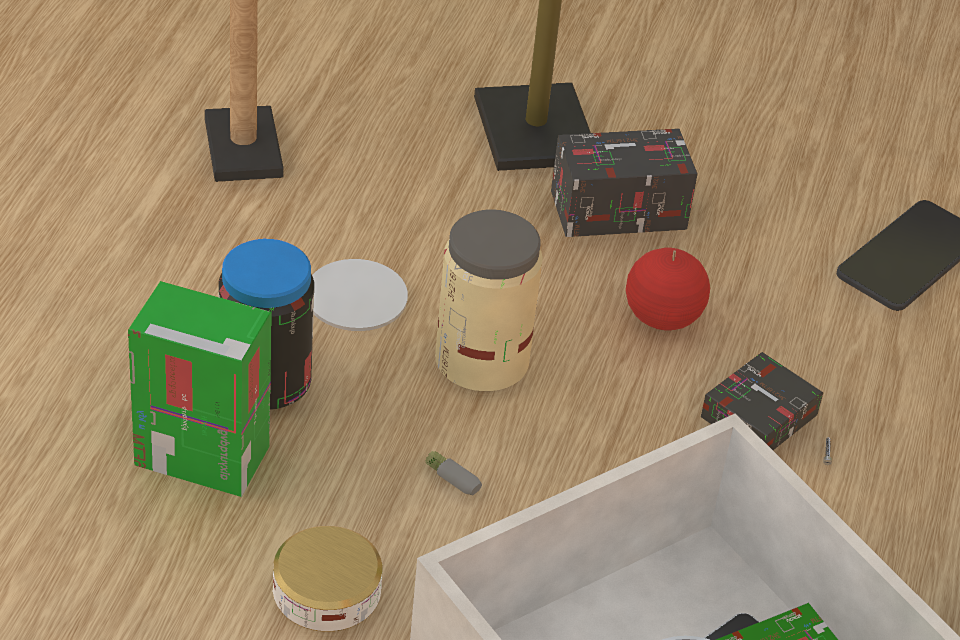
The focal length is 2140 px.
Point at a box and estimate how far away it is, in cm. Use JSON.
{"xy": [764, 400], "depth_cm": 184.1}
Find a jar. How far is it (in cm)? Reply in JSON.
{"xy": [488, 300], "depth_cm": 178.5}
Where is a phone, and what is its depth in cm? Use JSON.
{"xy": [905, 256], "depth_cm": 203.0}
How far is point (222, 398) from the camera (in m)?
1.682
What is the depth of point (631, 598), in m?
1.703
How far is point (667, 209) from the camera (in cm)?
202.3
